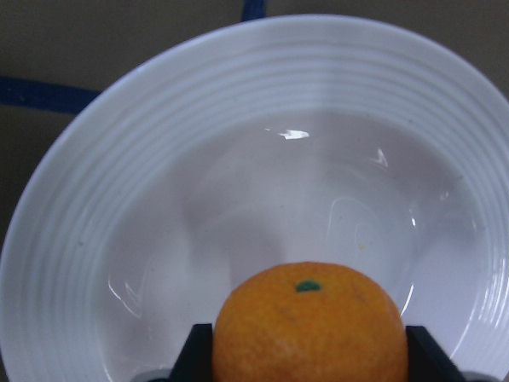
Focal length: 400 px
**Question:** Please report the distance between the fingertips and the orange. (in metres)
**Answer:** The gap between the jaw tips and the orange is about 0.045 m.

